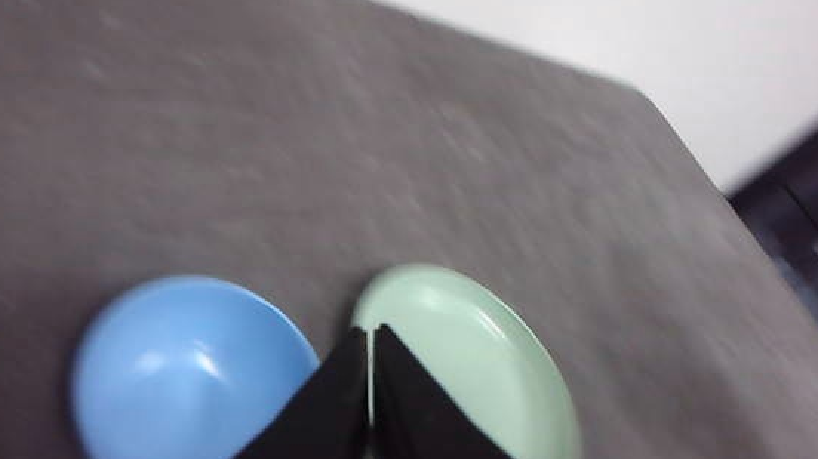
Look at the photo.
The blue bowl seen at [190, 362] lies roughly 31.9 centimetres from the fingertips.
